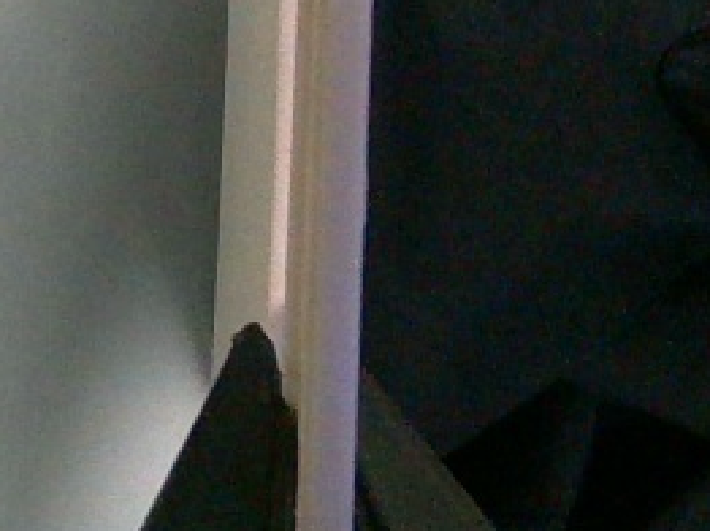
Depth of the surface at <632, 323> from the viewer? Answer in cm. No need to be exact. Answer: 27 cm
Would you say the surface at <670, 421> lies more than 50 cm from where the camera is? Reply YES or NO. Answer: NO
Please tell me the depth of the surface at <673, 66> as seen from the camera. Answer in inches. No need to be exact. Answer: 10 in
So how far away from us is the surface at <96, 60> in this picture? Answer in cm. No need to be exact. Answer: 30 cm
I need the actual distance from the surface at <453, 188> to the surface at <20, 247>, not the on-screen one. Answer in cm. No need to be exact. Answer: 12 cm
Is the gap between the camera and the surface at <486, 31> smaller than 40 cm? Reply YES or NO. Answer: YES
